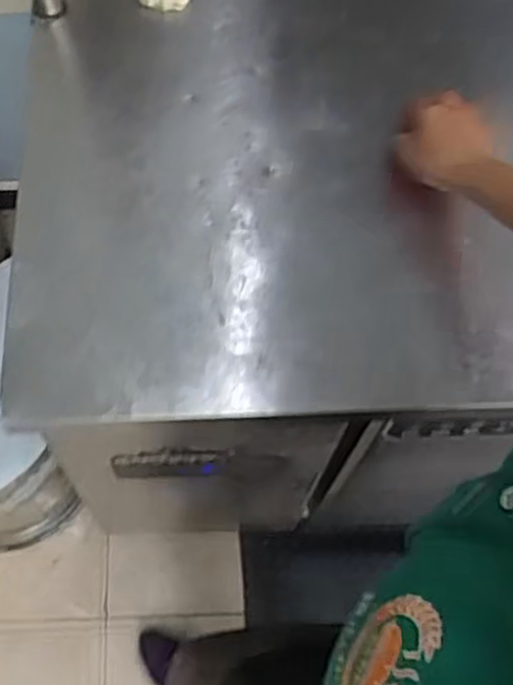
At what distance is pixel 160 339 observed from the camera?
71.8 centimetres

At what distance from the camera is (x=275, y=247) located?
0.767 metres

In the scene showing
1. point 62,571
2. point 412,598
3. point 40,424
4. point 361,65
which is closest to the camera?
point 412,598

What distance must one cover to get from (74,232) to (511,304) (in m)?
0.430

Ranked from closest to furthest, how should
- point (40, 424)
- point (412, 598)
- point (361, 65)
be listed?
point (412, 598)
point (40, 424)
point (361, 65)

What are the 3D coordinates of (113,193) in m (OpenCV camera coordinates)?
(-0.148, -0.154, 0.775)

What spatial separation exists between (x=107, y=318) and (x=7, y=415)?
129mm

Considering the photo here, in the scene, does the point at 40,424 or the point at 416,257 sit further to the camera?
the point at 416,257

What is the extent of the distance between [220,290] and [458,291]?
227mm

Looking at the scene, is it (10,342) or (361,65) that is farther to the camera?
(361,65)

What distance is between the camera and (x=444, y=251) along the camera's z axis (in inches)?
30.18

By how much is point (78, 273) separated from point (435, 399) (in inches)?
13.91

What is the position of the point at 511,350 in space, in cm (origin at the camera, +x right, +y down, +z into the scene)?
(23.5, 0.6, 73.9)

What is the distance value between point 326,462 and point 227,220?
0.314 m

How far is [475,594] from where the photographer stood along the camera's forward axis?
0.872ft

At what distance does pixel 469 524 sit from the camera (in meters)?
0.313

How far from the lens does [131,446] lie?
2.720ft

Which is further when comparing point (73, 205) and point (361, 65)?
point (361, 65)

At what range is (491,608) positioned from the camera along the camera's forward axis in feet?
0.830

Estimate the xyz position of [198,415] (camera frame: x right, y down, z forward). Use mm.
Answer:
(-53, 65, 698)

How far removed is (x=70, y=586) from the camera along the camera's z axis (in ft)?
4.778

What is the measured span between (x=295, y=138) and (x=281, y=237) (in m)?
0.125

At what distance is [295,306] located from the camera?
0.740 m
